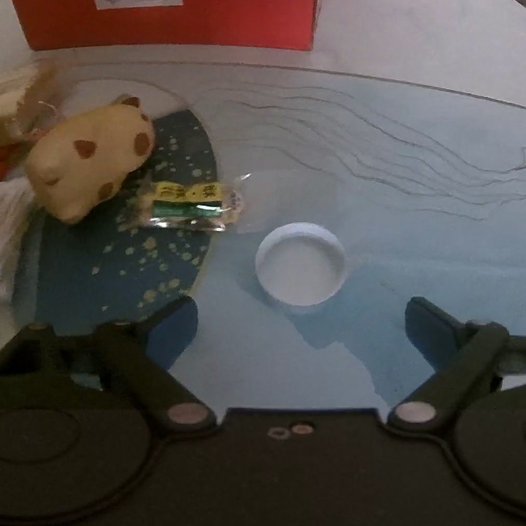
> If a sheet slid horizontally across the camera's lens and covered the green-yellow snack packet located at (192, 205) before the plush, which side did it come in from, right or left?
right
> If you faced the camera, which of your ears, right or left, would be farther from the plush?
left
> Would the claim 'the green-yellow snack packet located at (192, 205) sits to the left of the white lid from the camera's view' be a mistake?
no
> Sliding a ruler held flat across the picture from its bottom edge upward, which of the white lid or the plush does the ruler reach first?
the white lid
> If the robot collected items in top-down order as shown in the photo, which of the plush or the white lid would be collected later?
the white lid
